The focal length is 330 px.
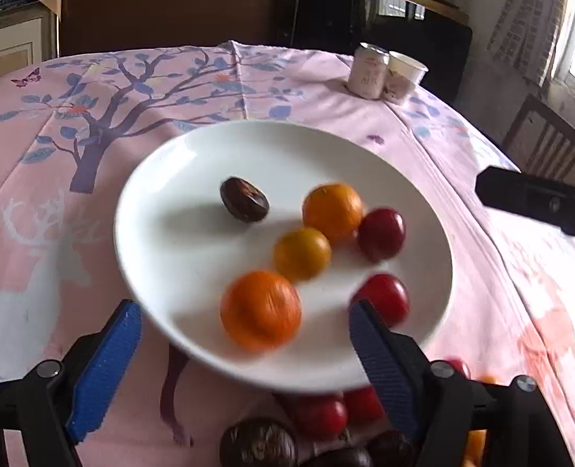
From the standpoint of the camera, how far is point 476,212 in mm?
350

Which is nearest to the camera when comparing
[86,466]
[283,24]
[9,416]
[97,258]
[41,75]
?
[9,416]

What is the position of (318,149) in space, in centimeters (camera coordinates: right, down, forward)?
(3.2, -8.4, 31.9)

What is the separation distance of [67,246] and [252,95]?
1.101 ft

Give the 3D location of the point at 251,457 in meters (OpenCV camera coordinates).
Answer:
(-0.014, 0.109, 0.129)

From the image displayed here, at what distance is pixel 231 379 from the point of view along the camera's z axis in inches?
6.88

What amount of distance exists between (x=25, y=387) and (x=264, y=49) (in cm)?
69.3

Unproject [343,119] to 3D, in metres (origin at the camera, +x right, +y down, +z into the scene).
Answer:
(0.082, -0.159, 0.436)

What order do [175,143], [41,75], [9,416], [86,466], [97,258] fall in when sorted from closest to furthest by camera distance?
[9,416]
[86,466]
[97,258]
[175,143]
[41,75]

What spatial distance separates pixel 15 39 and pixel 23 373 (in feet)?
3.859

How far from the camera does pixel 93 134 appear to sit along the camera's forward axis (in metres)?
0.301

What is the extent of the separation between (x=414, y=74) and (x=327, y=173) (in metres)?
0.335

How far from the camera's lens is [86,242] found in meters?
0.210

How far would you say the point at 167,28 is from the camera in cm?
92.6

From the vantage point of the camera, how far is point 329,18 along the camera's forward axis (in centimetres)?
102.3

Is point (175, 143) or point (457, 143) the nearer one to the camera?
point (175, 143)

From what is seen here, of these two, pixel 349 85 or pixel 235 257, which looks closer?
pixel 235 257

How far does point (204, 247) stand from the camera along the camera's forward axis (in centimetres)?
22.9

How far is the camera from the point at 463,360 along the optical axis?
21.2 cm

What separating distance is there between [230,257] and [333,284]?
7.7cm

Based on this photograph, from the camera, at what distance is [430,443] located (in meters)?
0.053

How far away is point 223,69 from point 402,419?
1.754ft

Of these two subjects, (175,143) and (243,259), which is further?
(175,143)
